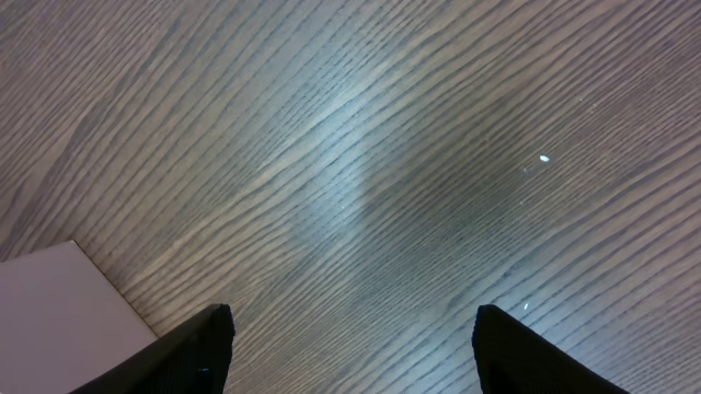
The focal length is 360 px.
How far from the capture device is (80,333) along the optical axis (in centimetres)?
25.0

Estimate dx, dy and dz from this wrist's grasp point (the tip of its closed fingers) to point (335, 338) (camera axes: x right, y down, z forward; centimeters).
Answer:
(-0.9, 7.9, 18.7)

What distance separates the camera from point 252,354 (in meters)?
0.293

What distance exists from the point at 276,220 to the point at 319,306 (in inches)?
2.99

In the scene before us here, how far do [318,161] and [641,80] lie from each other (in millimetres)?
219

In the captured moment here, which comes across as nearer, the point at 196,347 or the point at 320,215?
the point at 196,347

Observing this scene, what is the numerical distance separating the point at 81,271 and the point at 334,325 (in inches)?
8.14

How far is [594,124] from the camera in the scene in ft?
0.769

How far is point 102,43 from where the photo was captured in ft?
0.862

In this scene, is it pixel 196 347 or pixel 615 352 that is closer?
pixel 196 347

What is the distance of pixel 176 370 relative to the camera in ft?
0.221

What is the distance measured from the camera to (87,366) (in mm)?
240

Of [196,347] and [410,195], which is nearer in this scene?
[196,347]

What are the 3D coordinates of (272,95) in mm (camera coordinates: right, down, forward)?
(-54, -72, 255)

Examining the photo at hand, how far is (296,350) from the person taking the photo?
288 millimetres

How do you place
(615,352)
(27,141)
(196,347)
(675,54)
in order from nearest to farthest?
(196,347), (675,54), (615,352), (27,141)

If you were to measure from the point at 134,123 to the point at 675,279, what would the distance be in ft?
1.340

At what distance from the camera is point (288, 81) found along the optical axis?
0.828 feet

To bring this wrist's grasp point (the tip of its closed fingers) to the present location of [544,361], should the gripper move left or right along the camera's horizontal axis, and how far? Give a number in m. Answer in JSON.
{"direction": "right", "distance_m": 0.036}

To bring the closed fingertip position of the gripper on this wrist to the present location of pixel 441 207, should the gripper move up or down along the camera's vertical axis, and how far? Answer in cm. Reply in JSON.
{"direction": "up", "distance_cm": 2.6}

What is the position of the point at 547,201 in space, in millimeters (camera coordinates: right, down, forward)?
(139, 4, 246)

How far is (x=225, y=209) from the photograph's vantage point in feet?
0.900

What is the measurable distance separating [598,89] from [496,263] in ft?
0.440

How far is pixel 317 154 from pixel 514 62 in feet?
0.482

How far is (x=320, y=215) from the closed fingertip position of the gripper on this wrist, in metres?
0.174

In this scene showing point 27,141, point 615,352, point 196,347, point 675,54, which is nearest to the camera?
point 196,347

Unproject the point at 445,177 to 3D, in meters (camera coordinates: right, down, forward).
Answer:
(0.069, -0.013, 0.251)
